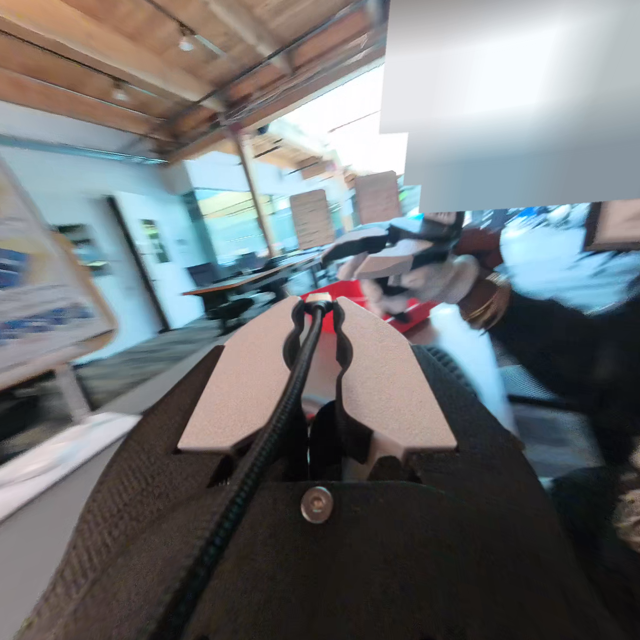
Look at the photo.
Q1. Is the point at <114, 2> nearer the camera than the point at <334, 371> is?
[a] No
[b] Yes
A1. a

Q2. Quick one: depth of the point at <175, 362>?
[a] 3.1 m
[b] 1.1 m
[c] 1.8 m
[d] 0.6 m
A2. a

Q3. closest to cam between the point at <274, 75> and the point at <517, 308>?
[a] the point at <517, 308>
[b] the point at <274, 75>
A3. a

